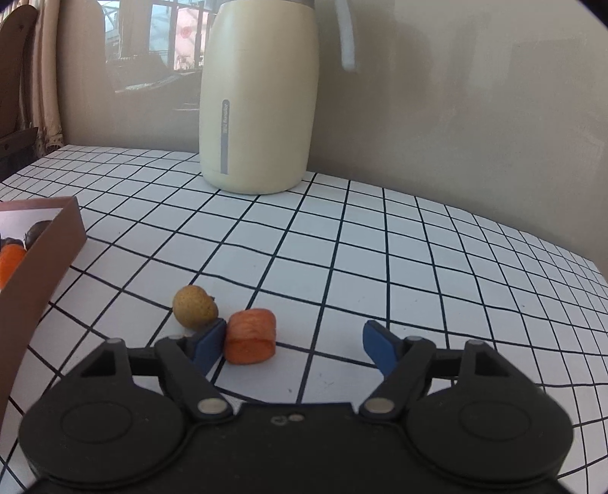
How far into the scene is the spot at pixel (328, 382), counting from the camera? 14.6 centimeters
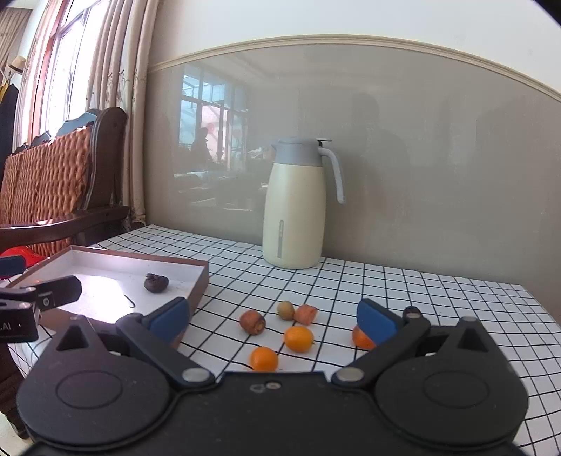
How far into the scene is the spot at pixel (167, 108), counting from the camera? 71.4 centimeters
